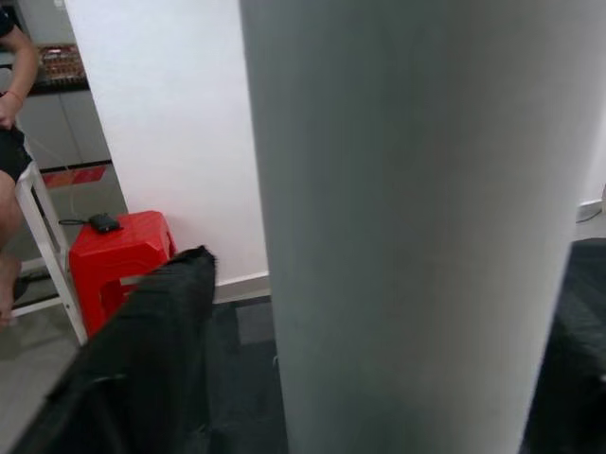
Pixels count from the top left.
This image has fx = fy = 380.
Estimate the camera's range to the spot at (370,399). In mm, please. Return JSON.
Answer: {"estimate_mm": 64}
Looking at this photo, what's the depth of the spot at (453,235) in mm? Return JSON.
Answer: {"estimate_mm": 38}
From this vantage point, how far off is the spot at (389,97) in mm? Return JSON.
Answer: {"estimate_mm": 35}
Identify the one closer to the camera: the spot at (549,136) or the spot at (535,386). Return JSON.
Answer: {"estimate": "spot at (549,136)"}
